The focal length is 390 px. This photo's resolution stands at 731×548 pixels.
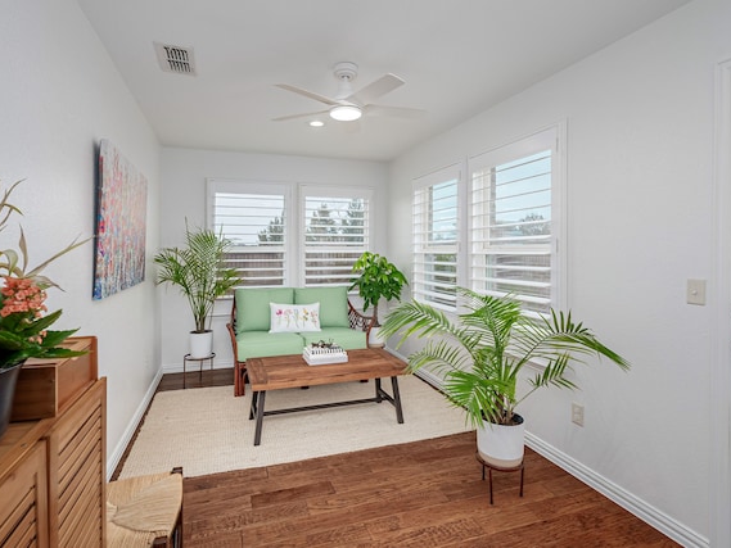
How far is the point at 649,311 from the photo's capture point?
2222mm

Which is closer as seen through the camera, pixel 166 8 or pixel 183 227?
pixel 166 8

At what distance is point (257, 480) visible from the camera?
7.93 feet

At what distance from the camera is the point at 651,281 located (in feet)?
7.24

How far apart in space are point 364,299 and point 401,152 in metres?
1.92

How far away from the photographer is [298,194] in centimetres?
504

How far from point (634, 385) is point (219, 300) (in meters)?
4.11

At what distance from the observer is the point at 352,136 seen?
13.8ft

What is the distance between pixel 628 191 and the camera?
233 cm

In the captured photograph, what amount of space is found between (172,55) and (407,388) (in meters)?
3.51

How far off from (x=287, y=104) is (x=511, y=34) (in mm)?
1762

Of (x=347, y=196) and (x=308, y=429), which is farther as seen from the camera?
(x=347, y=196)

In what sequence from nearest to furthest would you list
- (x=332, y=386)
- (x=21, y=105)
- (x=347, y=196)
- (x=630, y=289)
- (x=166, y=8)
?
(x=21, y=105) < (x=166, y=8) < (x=630, y=289) < (x=332, y=386) < (x=347, y=196)

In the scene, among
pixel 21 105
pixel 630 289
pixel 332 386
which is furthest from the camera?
pixel 332 386

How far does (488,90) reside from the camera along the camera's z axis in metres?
3.07

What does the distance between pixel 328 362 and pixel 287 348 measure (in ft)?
2.30

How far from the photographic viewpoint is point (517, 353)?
3.03 meters

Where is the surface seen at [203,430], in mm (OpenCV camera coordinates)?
(-1288, 1244, 3055)

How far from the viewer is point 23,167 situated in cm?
137

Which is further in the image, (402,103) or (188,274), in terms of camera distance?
(188,274)

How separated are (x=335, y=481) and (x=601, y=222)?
2300mm

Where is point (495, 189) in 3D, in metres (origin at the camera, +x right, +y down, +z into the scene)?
(1.08, -0.71, 3.34)

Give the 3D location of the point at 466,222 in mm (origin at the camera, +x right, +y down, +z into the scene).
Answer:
(946, -481, 3729)
